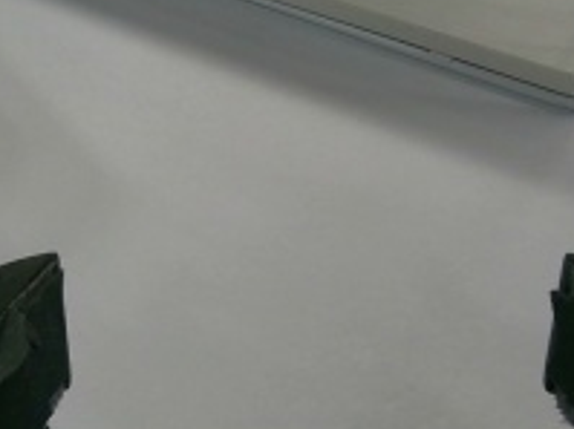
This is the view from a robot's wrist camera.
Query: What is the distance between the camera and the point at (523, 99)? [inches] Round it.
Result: About 10in.
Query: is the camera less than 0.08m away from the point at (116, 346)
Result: nope
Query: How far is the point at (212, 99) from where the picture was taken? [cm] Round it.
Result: That's 26cm.
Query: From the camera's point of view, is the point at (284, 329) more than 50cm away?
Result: nope
